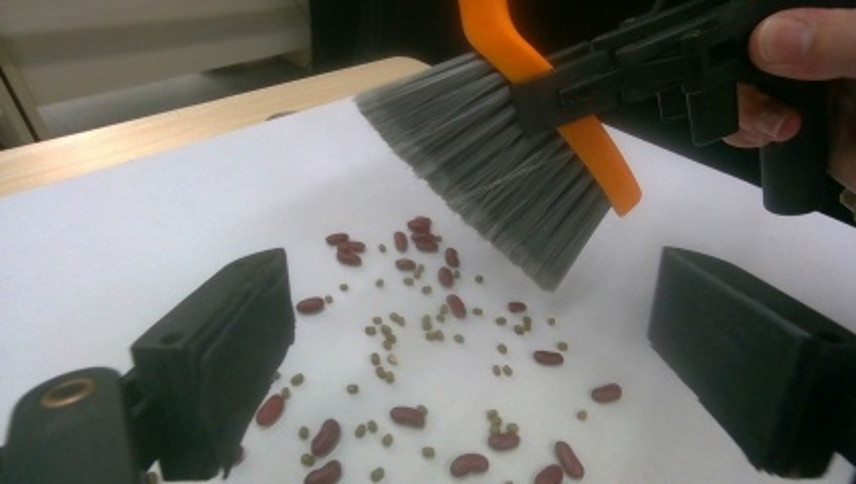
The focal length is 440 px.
**Question:** Looking at the gripper camera image, is the bristles narrower than 9 cm? Format: JSON
**Answer:** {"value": true}

**Question:** Answer up or down. In the frame, which way is the bristles from the beans? Format: JSON
**Answer:** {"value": "up"}

